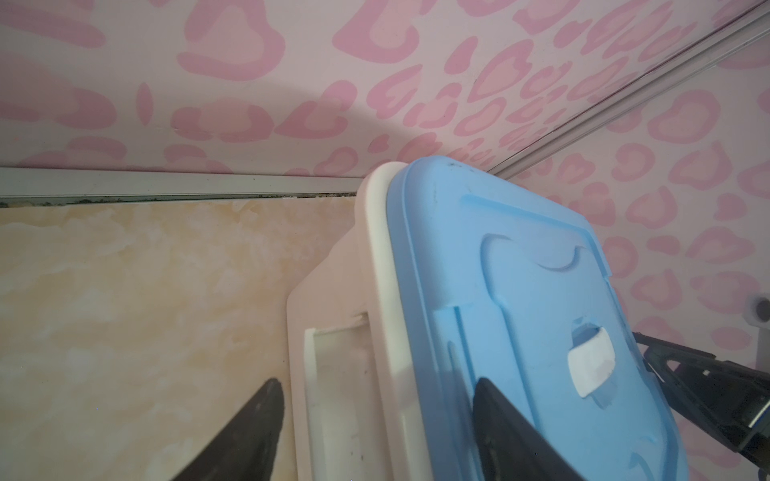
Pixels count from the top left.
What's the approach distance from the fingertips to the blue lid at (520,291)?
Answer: Still 6.0 centimeters.
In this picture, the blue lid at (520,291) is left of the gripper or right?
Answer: From what I can see, right.
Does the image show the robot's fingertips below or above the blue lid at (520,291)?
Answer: In the image, the robot's fingertips are below the blue lid at (520,291).
